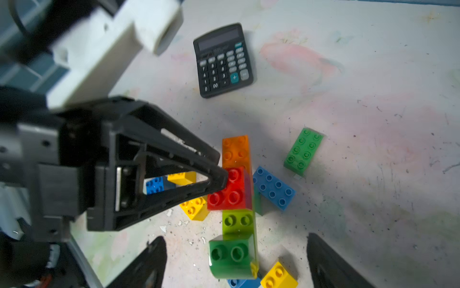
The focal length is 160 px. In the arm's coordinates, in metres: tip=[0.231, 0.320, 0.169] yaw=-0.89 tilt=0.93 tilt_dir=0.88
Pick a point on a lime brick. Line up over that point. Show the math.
Lime brick: pixel (238, 220)
Where the gripper would land: (243, 240)
Offset right in the image ≈ -0.010 m
Offset up in the image ≈ 0.015 m
Image right, in the arm's axes = (cos(yaw), sin(yaw)) = (cos(-0.89), sin(-0.89)) = (0.629, -0.777)
Image up, in the arm's axes = (-sin(yaw), cos(yaw)) = (0.777, 0.629)
Move = offset right * image right + offset up * image up = -0.010 * (0.629, -0.777) + 0.015 * (0.777, 0.629) = (0.005, 0.017) m
New position = tip + move = (0.231, 0.320) + (0.005, 0.017) = (0.236, 0.337) m
Length of the move = sqrt(0.005^2 + 0.017^2) = 0.018 m
Lined up already (within 0.02 m)? 0.018 < 0.02, so yes
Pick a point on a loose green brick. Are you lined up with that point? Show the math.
Loose green brick: pixel (303, 151)
Where the gripper would land: (243, 240)
Offset right in the image ≈ 0.073 m
Offset up in the image ≈ 0.109 m
Image right, in the arm's axes = (cos(yaw), sin(yaw)) = (cos(-0.89), sin(-0.89)) = (0.629, -0.777)
Image up, in the arm's axes = (-sin(yaw), cos(yaw)) = (0.777, 0.629)
Move = offset right * image right + offset up * image up = 0.073 * (0.629, -0.777) + 0.109 * (0.777, 0.629) = (0.131, 0.012) m
New position = tip + move = (0.231, 0.320) + (0.131, 0.012) = (0.362, 0.332) m
Length of the move = sqrt(0.131^2 + 0.012^2) = 0.132 m
Lined up (within 0.02 m)? 0.132 >= 0.02, so no
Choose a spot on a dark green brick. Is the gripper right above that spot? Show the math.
Dark green brick: pixel (231, 254)
Where the gripper would land: (243, 240)
Offset right in the image ≈ -0.008 m
Offset up in the image ≈ -0.008 m
Image right, in the arm's axes = (cos(yaw), sin(yaw)) = (cos(-0.89), sin(-0.89)) = (0.629, -0.777)
Image up, in the arm's axes = (-sin(yaw), cos(yaw)) = (0.777, 0.629)
Move = offset right * image right + offset up * image up = -0.008 * (0.629, -0.777) + (-0.008) * (0.777, 0.629) = (-0.011, 0.001) m
New position = tip + move = (0.231, 0.320) + (-0.011, 0.001) = (0.220, 0.321) m
Length of the move = sqrt((-0.011)^2 + 0.001^2) = 0.011 m
Lined up (within 0.02 m)? 0.011 < 0.02, so yes
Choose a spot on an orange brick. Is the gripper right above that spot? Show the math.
Orange brick: pixel (234, 151)
Where the gripper would land: (243, 240)
Offset right in the image ≈ -0.010 m
Offset up in the image ≈ 0.076 m
Image right, in the arm's axes = (cos(yaw), sin(yaw)) = (cos(-0.89), sin(-0.89)) = (0.629, -0.777)
Image up, in the arm's axes = (-sin(yaw), cos(yaw)) = (0.777, 0.629)
Move = offset right * image right + offset up * image up = -0.010 * (0.629, -0.777) + 0.076 * (0.777, 0.629) = (0.053, 0.056) m
New position = tip + move = (0.231, 0.320) + (0.053, 0.056) = (0.284, 0.376) m
Length of the move = sqrt(0.053^2 + 0.056^2) = 0.077 m
Lined up (within 0.02 m)? 0.077 >= 0.02, so no
